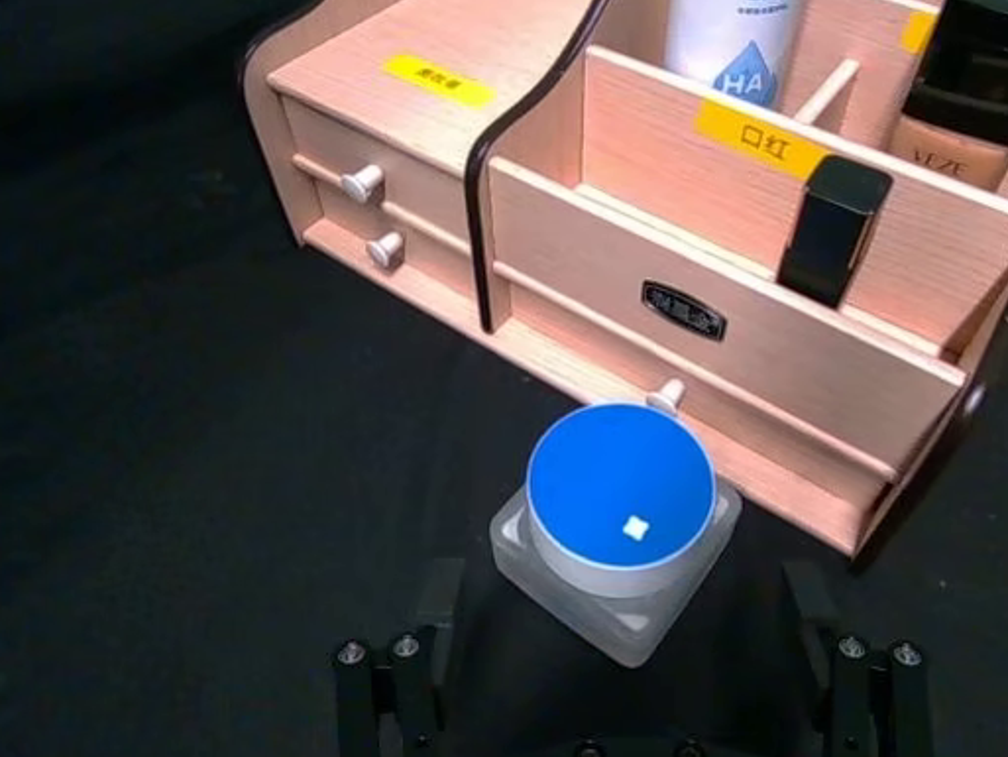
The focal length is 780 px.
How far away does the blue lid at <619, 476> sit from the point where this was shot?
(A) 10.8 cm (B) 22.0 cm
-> B
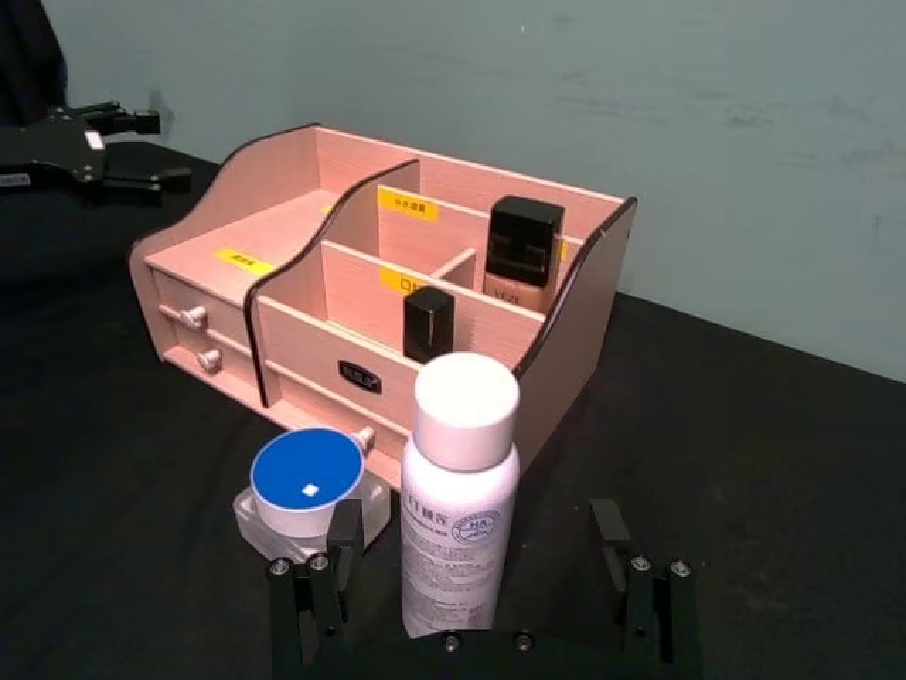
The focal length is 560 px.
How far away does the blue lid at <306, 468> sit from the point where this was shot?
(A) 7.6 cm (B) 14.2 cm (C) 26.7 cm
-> C
